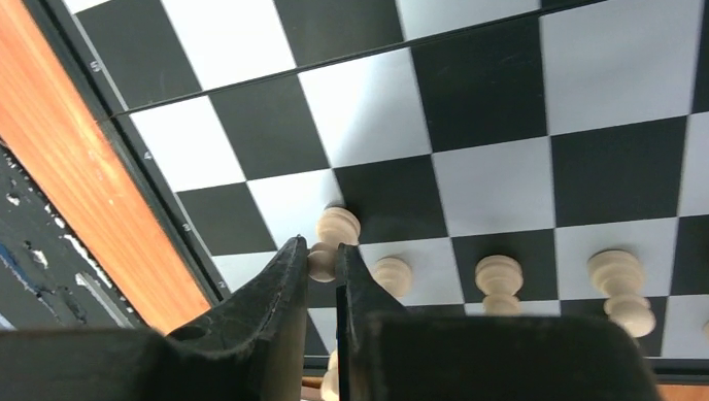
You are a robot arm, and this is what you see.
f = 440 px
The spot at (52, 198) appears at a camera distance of 231 millimeters.
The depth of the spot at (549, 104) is 130 millimeters.
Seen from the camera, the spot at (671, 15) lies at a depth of 111 millimeters.
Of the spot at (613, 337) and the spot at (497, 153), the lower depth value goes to the spot at (613, 337).
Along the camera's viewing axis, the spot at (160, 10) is 137 millimeters out.
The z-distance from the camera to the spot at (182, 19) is 137 millimeters.
